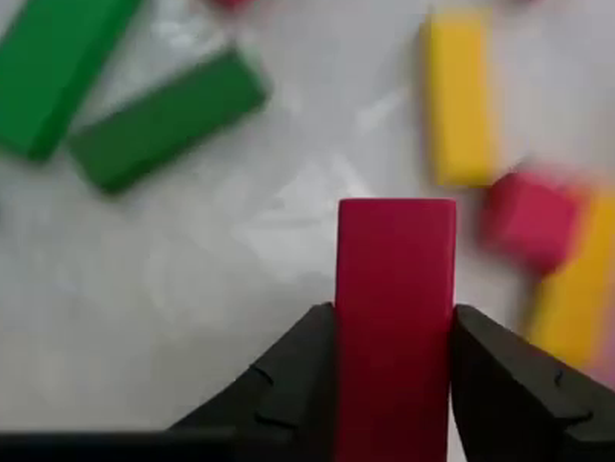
Does the yellow block at <456, 40> fit in 0.01 m of space side to side?
(a) No
(b) Yes
Answer:
(a) No
From where the camera stands, is the red block at <395, 265> or the yellow block at <456, 40> closer?
(a) the red block
(b) the yellow block
Answer:
(a) the red block
How far does the yellow block at <456, 40> sit from the red block at <395, 265>?
(a) 0.032 m
(b) 0.307 m
(c) 0.145 m
(d) 0.068 m
Answer:
(c) 0.145 m
